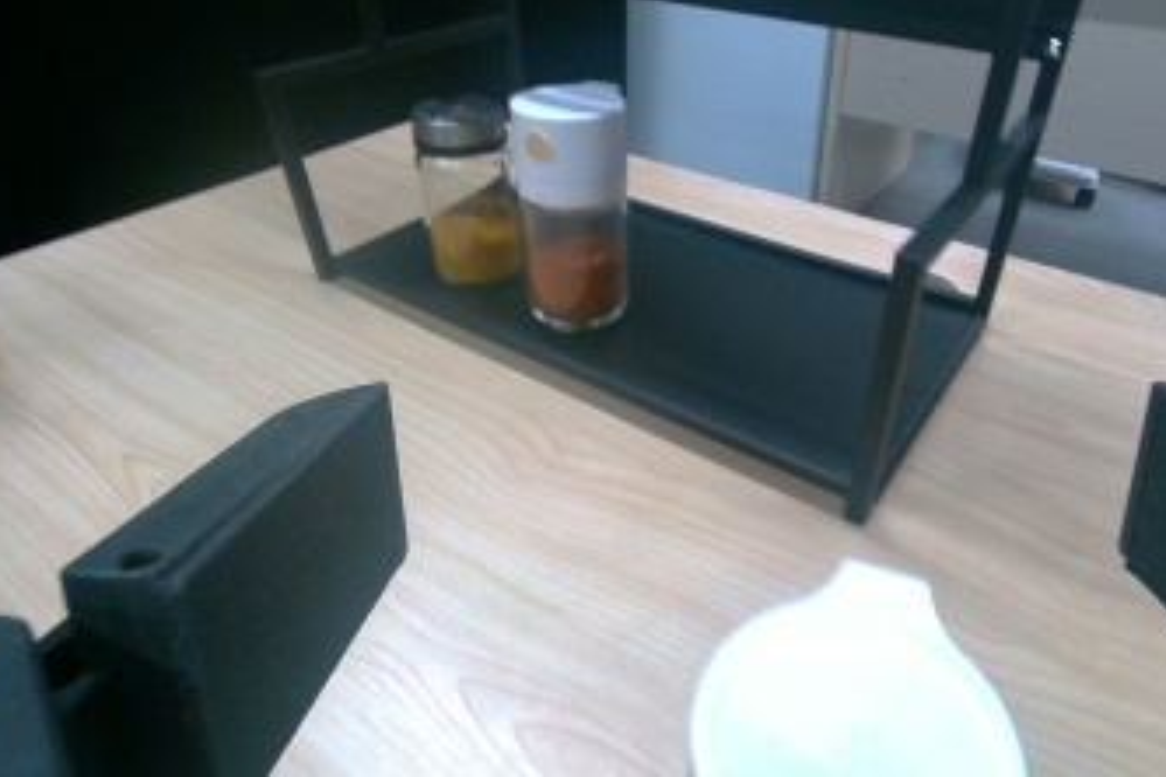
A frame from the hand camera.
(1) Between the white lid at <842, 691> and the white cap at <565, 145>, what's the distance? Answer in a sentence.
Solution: A straight line from the white lid at <842, 691> to the white cap at <565, 145> would be 12.6 in long.
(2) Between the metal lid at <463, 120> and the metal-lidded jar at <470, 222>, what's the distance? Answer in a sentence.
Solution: A straight line from the metal lid at <463, 120> to the metal-lidded jar at <470, 222> would be 2.5 in long.
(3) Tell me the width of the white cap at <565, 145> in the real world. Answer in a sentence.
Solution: The real-world width of the white cap at <565, 145> is close to 2.4 in.
